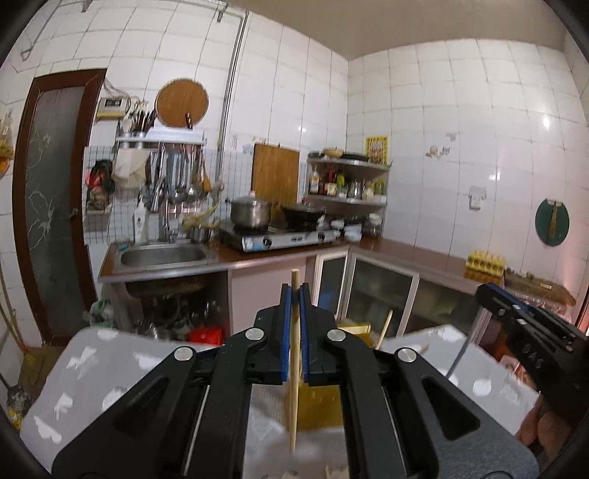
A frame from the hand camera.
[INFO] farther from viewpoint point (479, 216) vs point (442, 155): Point (442, 155)
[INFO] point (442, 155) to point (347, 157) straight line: 0.8 metres
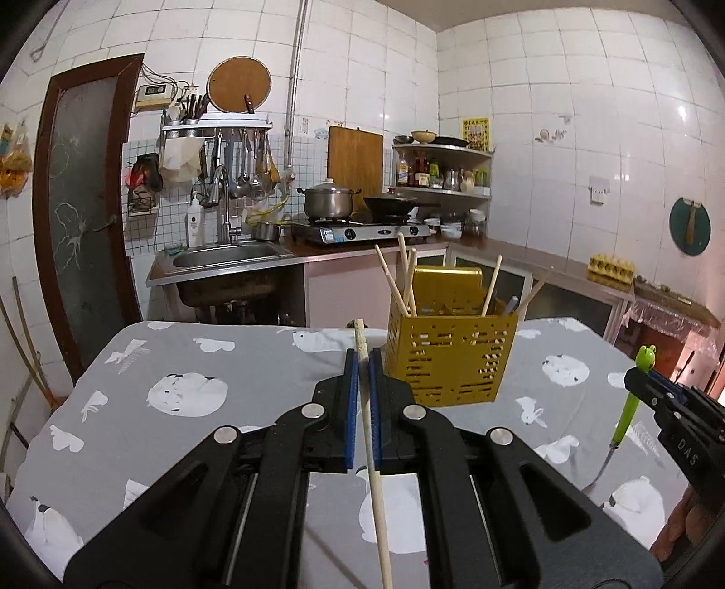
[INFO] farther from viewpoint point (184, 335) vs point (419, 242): Point (419, 242)
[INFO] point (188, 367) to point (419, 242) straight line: 1.3 metres
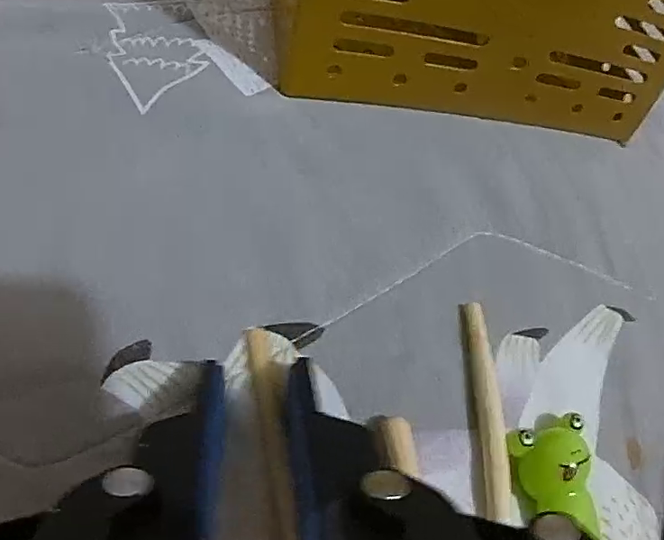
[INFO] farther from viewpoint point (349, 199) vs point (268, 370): Point (349, 199)
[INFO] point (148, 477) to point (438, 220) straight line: 0.1 metres
